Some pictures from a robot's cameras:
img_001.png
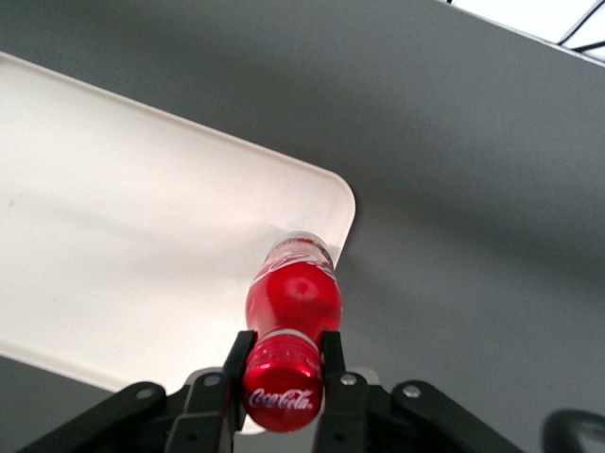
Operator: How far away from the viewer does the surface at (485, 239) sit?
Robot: 35.4 cm.
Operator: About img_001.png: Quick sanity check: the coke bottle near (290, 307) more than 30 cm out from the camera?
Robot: No.
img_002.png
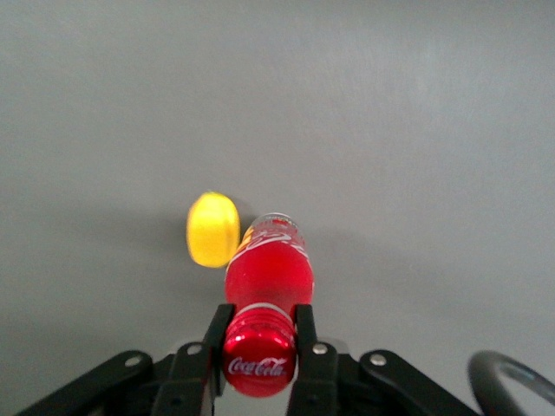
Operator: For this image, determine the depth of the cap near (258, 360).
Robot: 10.7 cm.
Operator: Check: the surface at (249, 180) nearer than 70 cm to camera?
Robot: Yes.
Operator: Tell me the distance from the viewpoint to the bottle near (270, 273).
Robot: 15.3 cm.
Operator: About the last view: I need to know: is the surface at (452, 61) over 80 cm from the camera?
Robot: No.
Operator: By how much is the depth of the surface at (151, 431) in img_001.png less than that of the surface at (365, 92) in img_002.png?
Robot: 25.4 cm.
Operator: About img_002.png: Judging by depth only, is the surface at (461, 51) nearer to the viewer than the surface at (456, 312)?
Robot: Yes.
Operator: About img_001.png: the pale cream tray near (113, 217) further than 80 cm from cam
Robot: No.
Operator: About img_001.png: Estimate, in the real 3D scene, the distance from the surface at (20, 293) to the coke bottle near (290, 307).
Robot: 32.2 cm.
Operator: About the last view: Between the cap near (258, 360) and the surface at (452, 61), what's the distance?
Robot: 36.2 cm.
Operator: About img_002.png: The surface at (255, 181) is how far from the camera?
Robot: 36.9 cm.
